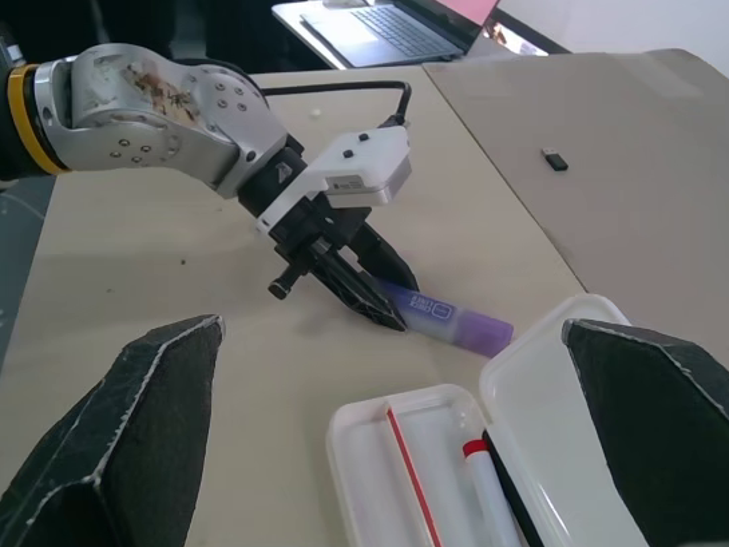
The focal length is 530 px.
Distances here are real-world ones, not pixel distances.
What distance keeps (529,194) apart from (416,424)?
26.3 cm

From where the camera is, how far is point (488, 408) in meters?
0.30

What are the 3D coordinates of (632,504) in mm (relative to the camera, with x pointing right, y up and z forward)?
(42, -36, 83)

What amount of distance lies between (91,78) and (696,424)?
306 millimetres

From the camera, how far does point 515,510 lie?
0.27 m

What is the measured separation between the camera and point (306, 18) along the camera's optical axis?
117.9 cm

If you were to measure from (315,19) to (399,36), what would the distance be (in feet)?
0.66

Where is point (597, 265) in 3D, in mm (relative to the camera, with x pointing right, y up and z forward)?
(180, 6, 412)

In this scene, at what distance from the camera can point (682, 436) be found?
7.1 cm

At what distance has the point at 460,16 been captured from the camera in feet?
3.57

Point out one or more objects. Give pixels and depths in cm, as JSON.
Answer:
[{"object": "red marker", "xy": [480, 491], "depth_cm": 26.9}]

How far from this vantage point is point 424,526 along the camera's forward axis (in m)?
0.26

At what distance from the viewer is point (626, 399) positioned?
0.08m

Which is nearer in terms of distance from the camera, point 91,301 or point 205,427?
point 205,427

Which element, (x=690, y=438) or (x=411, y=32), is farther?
(x=411, y=32)

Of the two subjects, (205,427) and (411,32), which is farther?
(411,32)

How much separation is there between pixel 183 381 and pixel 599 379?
2.71 inches

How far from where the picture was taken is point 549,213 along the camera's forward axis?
17.97 inches
